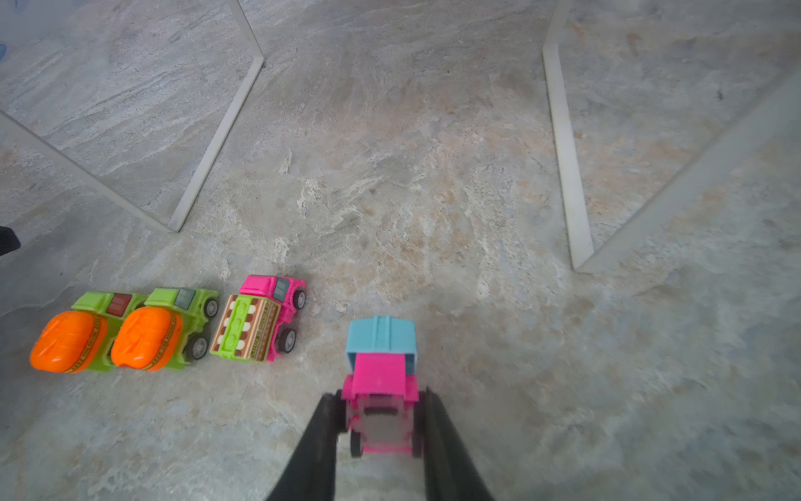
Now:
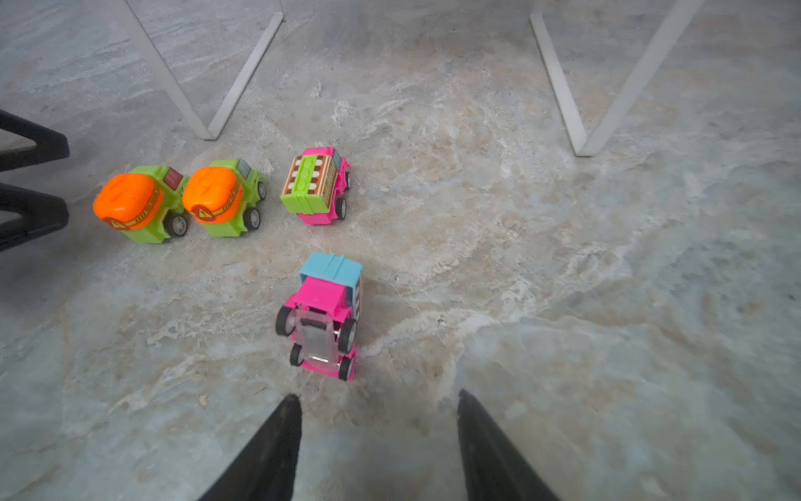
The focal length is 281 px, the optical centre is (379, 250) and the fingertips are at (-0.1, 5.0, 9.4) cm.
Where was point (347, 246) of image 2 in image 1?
[292, 387]
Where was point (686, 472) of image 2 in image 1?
out of view
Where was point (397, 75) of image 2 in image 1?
[375, 142]
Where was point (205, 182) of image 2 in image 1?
[133, 334]
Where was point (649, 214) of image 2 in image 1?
[659, 369]
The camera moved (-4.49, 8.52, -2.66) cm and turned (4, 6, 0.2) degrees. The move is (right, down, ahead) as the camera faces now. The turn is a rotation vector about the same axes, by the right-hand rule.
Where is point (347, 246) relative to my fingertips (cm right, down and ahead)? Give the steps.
In image 1: (292, 387)
Lens distortion: small
Corrected for the turn = (292, 387) rotated by (-4, -6, -0.2) degrees = (255, 419)
Parallax in y = 419 - 246 = 173 px
Pixels from centre = 419 - 250 = 169 px
Depth = (focal length × move down - pixels from centre × move ahead) / parallax = (281 × 8.52 - 169 × (-2.66)) / 173 = (2394.12 - (-449.54)) / 173 = 2843.66 / 173 = 16.4 cm
Right of the camera = (x - centre x) × depth / focal length = (347 - 379) × 16.4 / 281 = -1.9 cm
Down from the camera = (y - centre y) × depth / focal length = (246 - 250) × 16.4 / 281 = -0.2 cm
From the fingertips = (right, down, depth) - fingertips = (-1.9, -0.2, 16.4) - (-0.1, 5.0, 9.4) = (-1.8, -5.2, 7.0) cm
Would the fingertips close on that exact spot? no
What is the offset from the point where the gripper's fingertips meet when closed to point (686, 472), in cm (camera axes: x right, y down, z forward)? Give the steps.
In image 1: out of view, so can't triangulate
Depth ≈ 11.4 cm
Right of the camera ≈ 12.6 cm
Down from the camera ≈ 8.5 cm
From the fingertips = (right, down, depth) - fingertips = (12.6, 8.5, 11.4) - (-0.1, 5.0, 9.4) = (12.7, 3.5, 2.0) cm
Would the fingertips close on that exact spot? no
